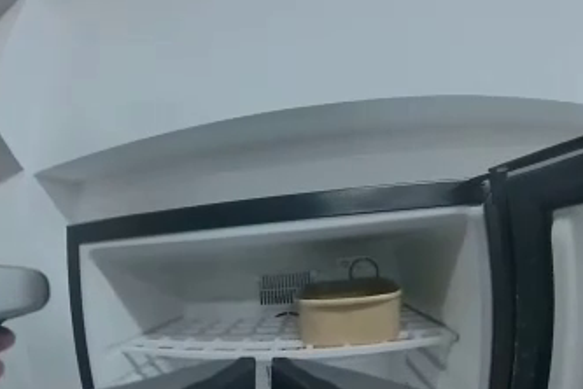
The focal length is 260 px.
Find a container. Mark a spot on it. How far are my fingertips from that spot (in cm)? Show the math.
Where the fingertips would meet: at (252, 359), depth ~ 10.7 cm
Container: at (349, 312), depth ~ 23.0 cm
Forward = object depth - fingertip depth = 23.0 - 10.7 = 12.3 cm
Right of the fingertips ~ 8.0 cm
Down from the fingertips ~ 1.7 cm
Straight-line distance = sqrt(forward**2 + right**2 + down**2) = sqrt(12.3**2 + 8.0**2 + 1.7**2) = 14.8 cm
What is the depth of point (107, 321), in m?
0.256
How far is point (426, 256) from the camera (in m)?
0.281
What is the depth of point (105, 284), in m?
0.261
